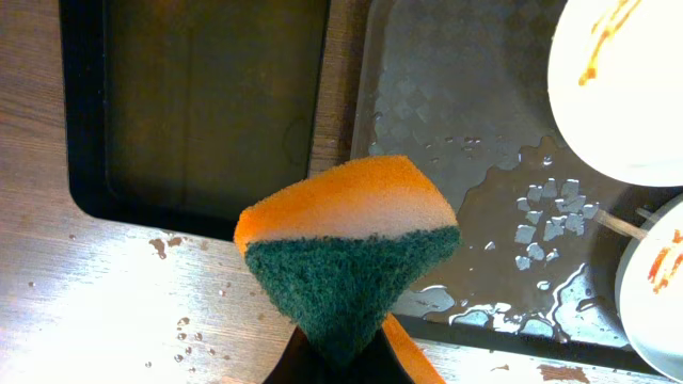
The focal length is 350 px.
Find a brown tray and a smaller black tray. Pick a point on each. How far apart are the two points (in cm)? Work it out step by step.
Brown tray: at (448, 107), depth: about 27.1 cm
Smaller black tray: at (192, 107), depth: about 28.6 cm
Difference across the image: about 20.8 cm
Depth difference = 28.6 - 27.1 = 1.5 cm
Total distance = sqrt(difference across the image^2 + depth difference^2) = sqrt(20.8^2 + 1.5^2) = 20.9 cm
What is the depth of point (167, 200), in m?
0.307
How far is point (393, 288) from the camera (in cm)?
6.9
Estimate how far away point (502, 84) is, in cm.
26.4
